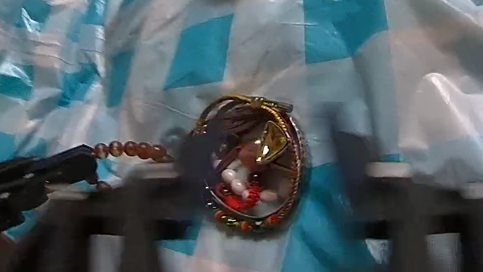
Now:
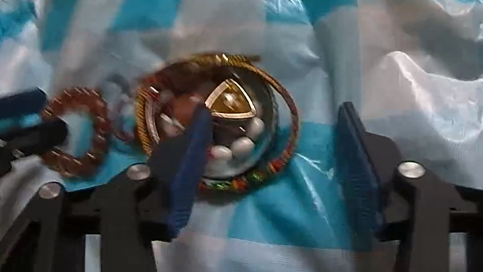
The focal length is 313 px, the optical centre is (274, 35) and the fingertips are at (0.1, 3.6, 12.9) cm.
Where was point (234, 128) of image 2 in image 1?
[281, 170]
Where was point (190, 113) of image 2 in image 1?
[239, 159]
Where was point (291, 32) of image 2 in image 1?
[331, 68]
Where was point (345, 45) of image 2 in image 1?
[381, 73]
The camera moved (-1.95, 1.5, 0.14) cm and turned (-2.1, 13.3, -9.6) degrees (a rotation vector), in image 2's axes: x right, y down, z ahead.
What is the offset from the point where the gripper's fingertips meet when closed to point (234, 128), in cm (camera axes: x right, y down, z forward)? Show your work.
Match in image 1: (281, 170)
Lens distortion: small
Without the rotation = (281, 170) rotated by (2.1, -13.3, 9.6) degrees = (186, 154)
Parallax in x = 186 − 234 = -48 px
Pixels from centre = 186 − 274 = -88 px
Depth = (focal length × move right − pixels from centre × move ahead) / parallax = (313 × (-1.95) − (-88) × 0.14) / (-48) = (-610.35 − (-12.32)) / (-48) = -598.03 / (-48) = 12.5 cm
Right of the camera = (x − centre x) × depth / focal length = (234 − 274) × 12.5 / 313 = -1.6 cm
Down from the camera = (y − centre y) × depth / focal length = (128 − 35) × 12.5 / 313 = 3.7 cm
Offset = (right, down, depth) − fingertips = (-1.6, 3.7, 12.5) − (0.1, 3.6, 12.9) = (-1.7, 0.1, -0.4) cm
Would closing now pinch that exact spot? yes
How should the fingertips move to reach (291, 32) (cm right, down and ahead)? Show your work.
Match in image 1: (331, 68)
Lens distortion: small
Without the rotation = (331, 68) rotated by (2.1, -13.3, 9.6) degrees = (253, 59)
Parallax in x = 253 − 291 = -38 px
Pixels from centre = 253 − 274 = -21 px
Depth = (focal length × move right − pixels from centre × move ahead) / parallax = (313 × (-1.95) − (-21) × 0.14) / (-38) = (-610.35 − (-2.94)) / (-38) = -607.41 / (-38) = 16.0 cm
Right of the camera = (x − centre x) × depth / focal length = (291 − 274) × 16.0 / 313 = 0.9 cm
Down from the camera = (y − centre y) × depth / focal length = (32 − 35) × 16.0 / 313 = -0.2 cm
Offset = (right, down, depth) − fingertips = (0.9, -0.2, 16.0) − (0.1, 3.6, 12.9) = (0.8, -3.8, 3.1) cm
Would closing now pinch that exact spot? no
